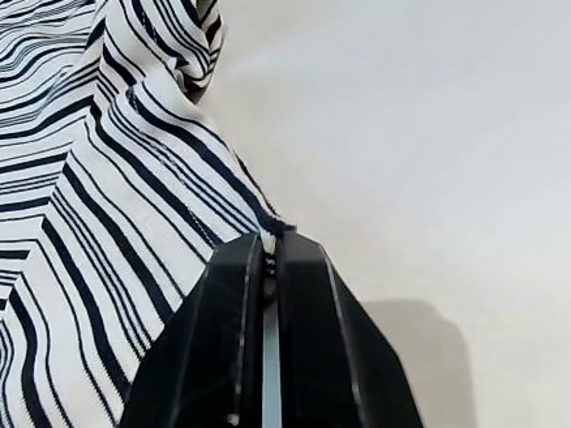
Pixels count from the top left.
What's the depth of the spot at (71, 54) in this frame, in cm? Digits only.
19.9
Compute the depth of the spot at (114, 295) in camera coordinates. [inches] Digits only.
5.0
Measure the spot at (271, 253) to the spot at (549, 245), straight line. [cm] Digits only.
6.6
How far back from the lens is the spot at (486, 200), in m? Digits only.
0.102
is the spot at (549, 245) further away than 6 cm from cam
Yes
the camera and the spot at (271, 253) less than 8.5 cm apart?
No
